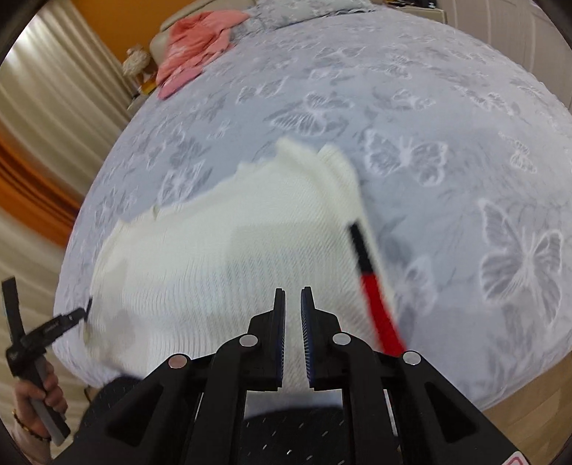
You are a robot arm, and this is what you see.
Input: Depth reading at the spot at x=153, y=227?
1: 189 mm 2: 57 mm 3: 104 mm 4: 344 mm
Output: 4
Input: Depth reading at the spot at x=356, y=178?
1: 250 mm 2: 495 mm 3: 126 mm 4: 979 mm
Output: 1
Input: Depth reading at the spot at x=446, y=317?
1: 279 mm 2: 81 mm 3: 151 mm
Output: 3
Input: Depth reading at the spot at x=268, y=59?
1: 904 mm 2: 595 mm
Output: 2
Input: Depth reading at the spot at x=468, y=250?
1: 167 mm 2: 354 mm
Output: 1
